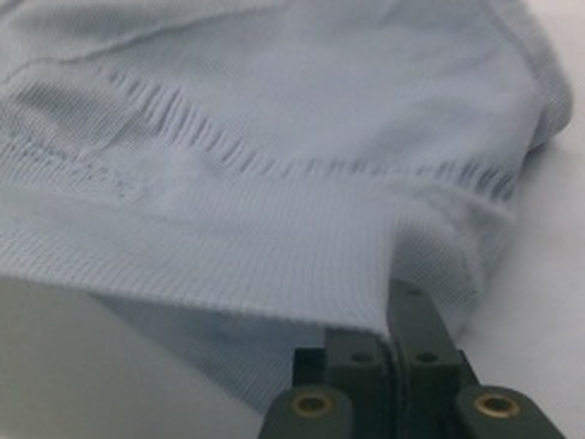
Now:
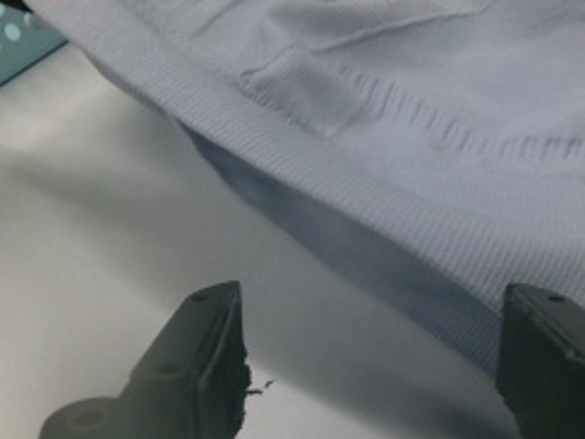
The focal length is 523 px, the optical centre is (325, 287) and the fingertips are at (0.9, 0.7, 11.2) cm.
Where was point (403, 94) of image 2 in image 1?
[187, 106]
